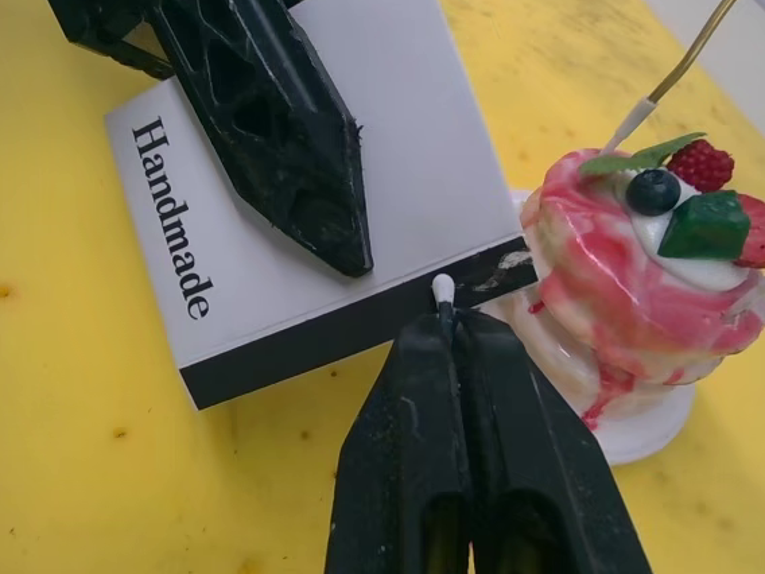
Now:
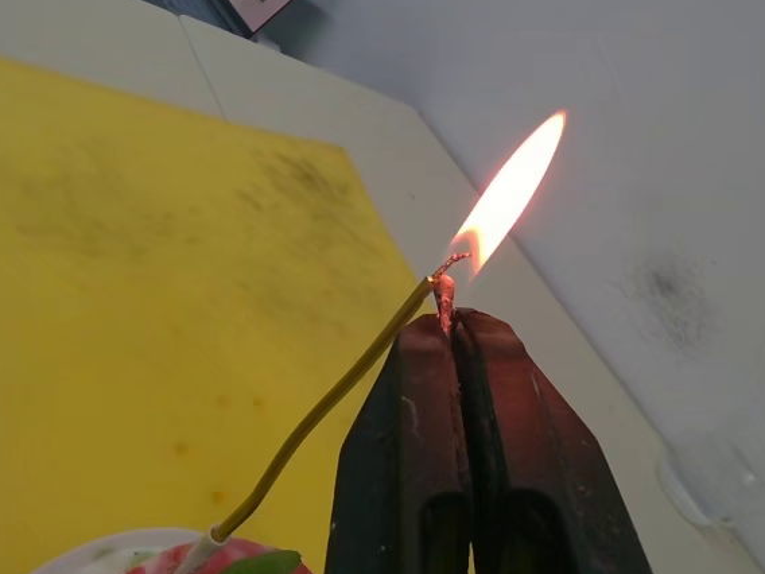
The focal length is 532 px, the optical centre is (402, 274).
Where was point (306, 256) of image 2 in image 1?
[580, 28]
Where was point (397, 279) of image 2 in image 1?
[667, 50]
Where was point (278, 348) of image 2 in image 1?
[576, 96]
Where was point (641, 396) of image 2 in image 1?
out of view
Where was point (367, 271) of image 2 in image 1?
[637, 42]
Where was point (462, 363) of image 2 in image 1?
on the gripper
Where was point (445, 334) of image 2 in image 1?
on the gripper
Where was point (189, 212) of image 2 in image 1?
out of view
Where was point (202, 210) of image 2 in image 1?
out of view
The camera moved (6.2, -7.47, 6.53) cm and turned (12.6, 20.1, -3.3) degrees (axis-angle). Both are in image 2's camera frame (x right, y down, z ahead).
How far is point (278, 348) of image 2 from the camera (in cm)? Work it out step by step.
Match in image 1: (576, 96)
Lens distortion: small
With the camera's turn undone = (576, 96) rotated by (-12.6, -20.1, 3.3) degrees = (385, 230)
Parallax in y = 230 − 348 = -118 px
Pixels from centre = 230 − 274 = -44 px
Depth = (focal length × move down − pixels from centre × move ahead) / parallax = (532 × (-7.47) − (-44) × 6.53) / (-118) = (-3974.04 − (-287.32)) / (-118) = -3686.72 / (-118) = 31.2 cm
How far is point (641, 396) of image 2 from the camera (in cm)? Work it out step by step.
Match in image 1: out of view, so can't triangulate
Depth ≈ 60.2 cm
